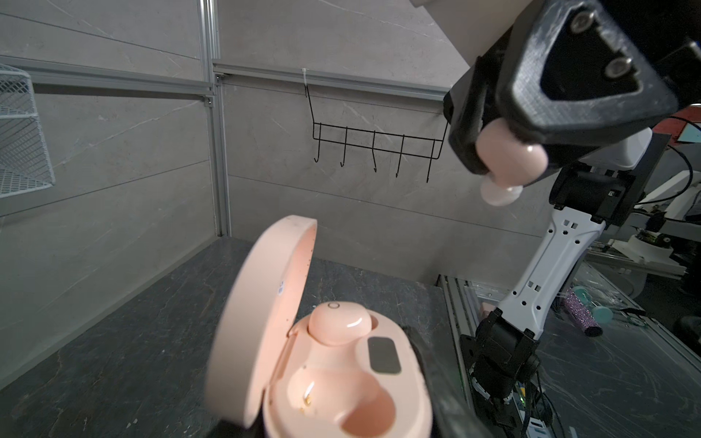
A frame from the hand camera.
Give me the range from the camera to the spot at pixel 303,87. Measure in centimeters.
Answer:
About 65.5 centimeters.
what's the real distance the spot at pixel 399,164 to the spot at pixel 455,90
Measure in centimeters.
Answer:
About 54.8 centimeters.
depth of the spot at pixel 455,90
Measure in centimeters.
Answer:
About 13.0 centimeters.
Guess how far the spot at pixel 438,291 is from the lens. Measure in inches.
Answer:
About 27.1 inches.
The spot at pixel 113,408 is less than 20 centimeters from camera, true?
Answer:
No.
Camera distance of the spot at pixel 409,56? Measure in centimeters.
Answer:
About 59.1 centimeters.
